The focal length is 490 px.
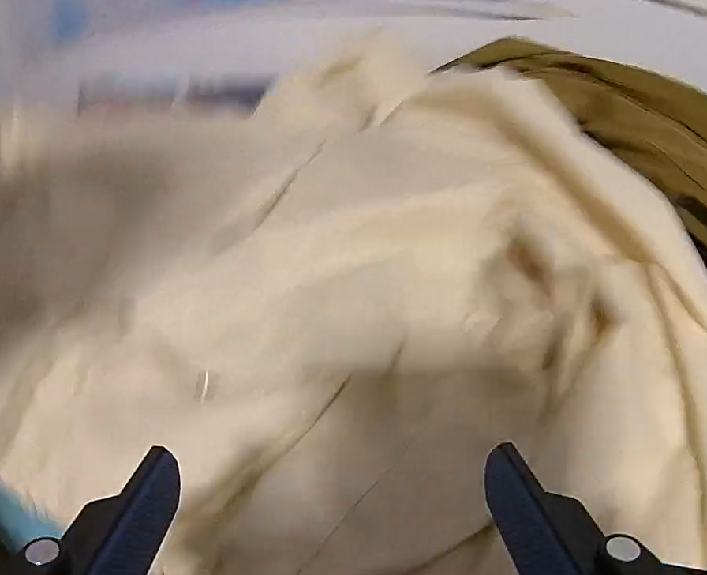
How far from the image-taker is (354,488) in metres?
0.159

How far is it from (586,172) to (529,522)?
0.744 feet

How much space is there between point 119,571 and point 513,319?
0.196m

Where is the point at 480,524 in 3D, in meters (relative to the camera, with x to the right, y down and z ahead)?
(0.043, 0.077, 0.143)

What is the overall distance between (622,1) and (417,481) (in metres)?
0.494

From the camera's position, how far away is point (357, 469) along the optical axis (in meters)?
0.165

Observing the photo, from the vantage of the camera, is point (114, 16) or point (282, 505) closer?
point (282, 505)

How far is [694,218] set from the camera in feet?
0.908

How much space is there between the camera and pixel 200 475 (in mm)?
164

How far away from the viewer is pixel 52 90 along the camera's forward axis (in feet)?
2.699

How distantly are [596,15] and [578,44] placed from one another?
41 millimetres

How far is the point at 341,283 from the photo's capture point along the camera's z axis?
247 millimetres

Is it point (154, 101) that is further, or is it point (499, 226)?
point (154, 101)

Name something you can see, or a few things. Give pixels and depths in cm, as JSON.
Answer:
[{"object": "cream garment", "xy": [366, 291], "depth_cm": 24.3}, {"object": "olive-brown garment", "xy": [682, 148], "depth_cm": 31.3}]

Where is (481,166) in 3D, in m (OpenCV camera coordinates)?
(0.082, -0.079, 0.299)

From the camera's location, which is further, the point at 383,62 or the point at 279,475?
the point at 383,62

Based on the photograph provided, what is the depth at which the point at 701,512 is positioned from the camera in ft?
0.435

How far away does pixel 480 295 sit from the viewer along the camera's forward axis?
0.236m
